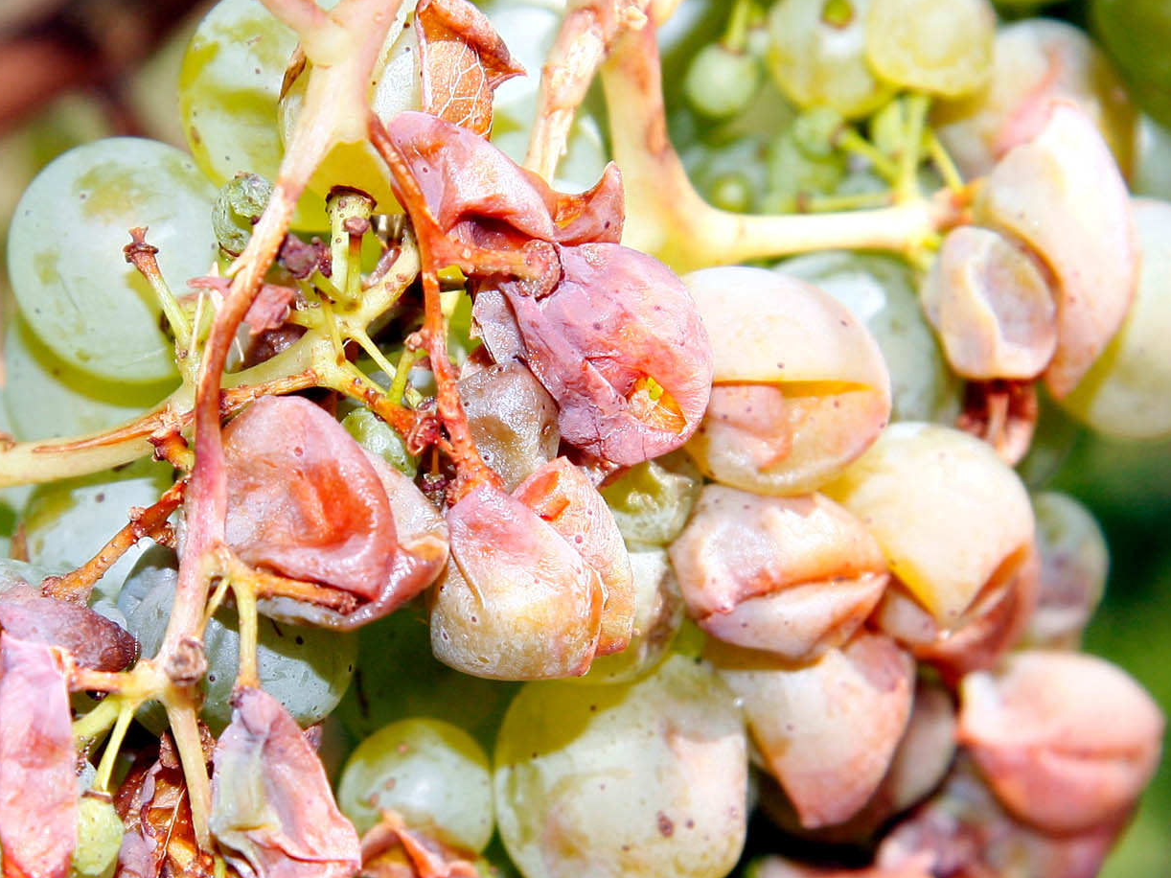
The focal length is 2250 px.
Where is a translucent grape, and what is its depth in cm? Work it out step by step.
Location: (624, 790)
Edge pixels: (506, 846), (743, 728)
Size in pixels = √((743 − 506)² + (846 − 728)²) = 265 px
Real size ≈ 1.6 cm
Depth = focal length × real size ÷ size in pixels = 2250 × 1.6 ÷ 265 = 13.6 cm
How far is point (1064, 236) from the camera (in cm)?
13.7
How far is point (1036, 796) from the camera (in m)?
0.155
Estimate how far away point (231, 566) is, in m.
0.110
